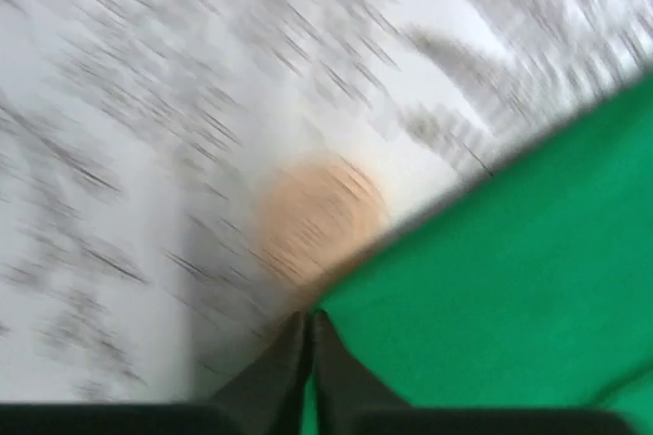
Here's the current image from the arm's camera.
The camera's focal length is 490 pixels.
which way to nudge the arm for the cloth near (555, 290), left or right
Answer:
right
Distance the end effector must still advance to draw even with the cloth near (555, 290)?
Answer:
approximately 0.7 inches
